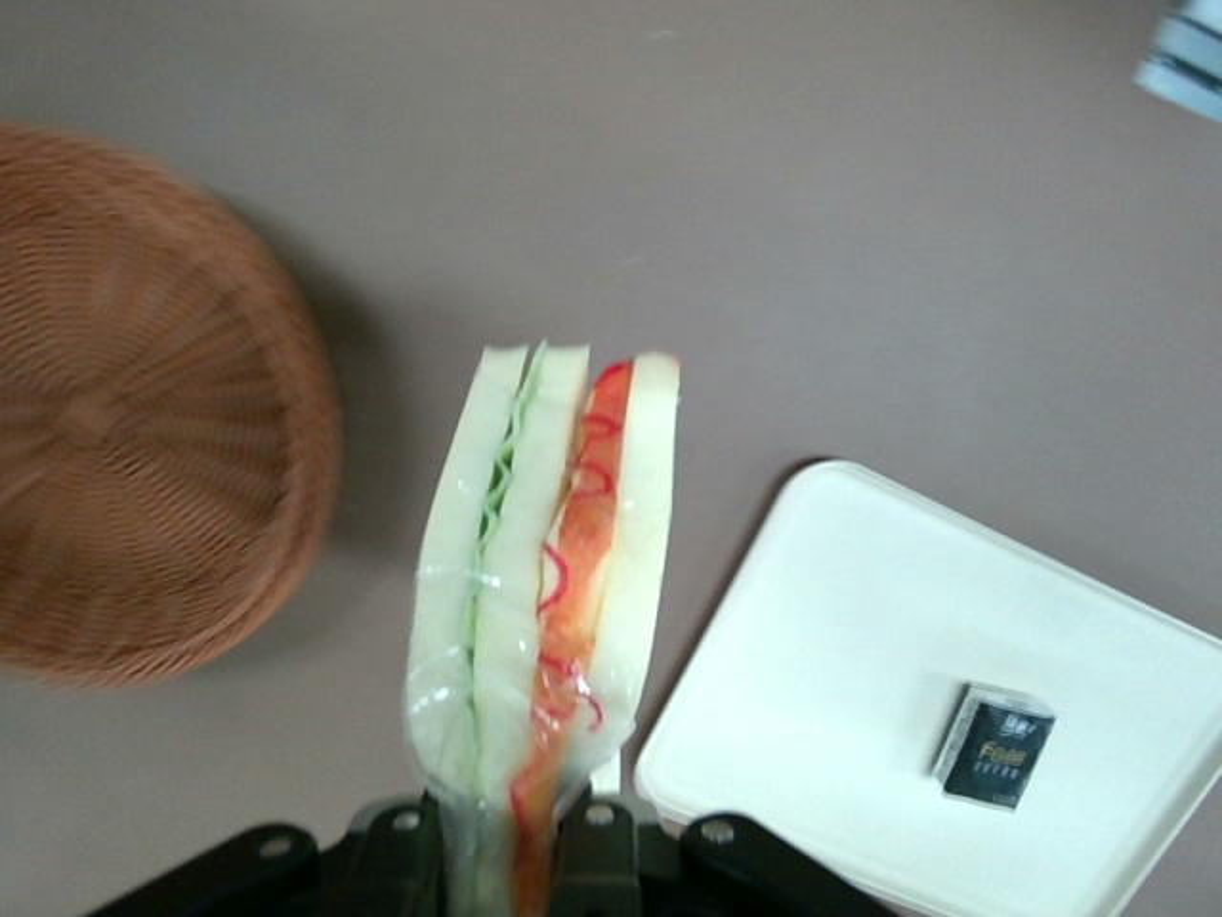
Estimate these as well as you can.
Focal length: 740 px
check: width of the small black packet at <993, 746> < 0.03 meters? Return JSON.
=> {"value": false}
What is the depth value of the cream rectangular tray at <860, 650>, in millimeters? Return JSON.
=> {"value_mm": 485}
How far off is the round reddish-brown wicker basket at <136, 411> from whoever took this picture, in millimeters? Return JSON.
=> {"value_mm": 417}
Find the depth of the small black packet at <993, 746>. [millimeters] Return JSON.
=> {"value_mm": 485}
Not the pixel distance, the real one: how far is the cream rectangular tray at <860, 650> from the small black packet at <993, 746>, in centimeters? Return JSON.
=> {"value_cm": 10.9}
